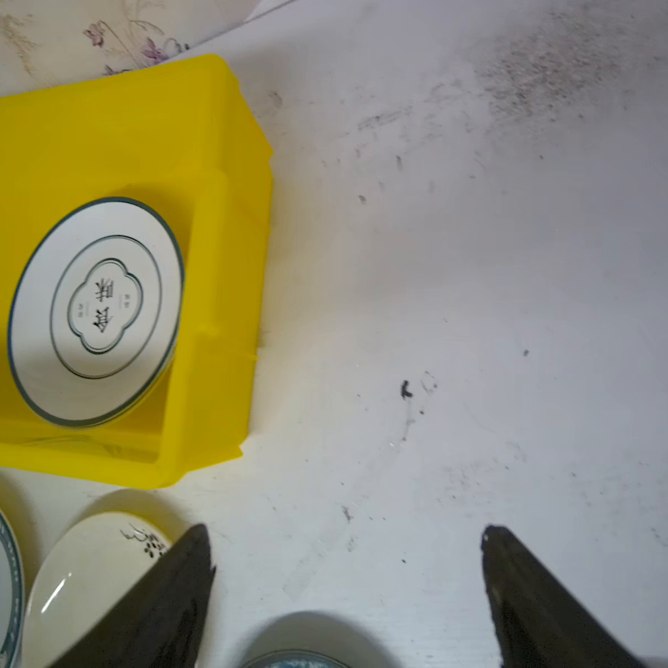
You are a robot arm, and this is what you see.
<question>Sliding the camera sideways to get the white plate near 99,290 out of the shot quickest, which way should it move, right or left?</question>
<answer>right</answer>
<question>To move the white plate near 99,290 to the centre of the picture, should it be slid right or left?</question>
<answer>right</answer>
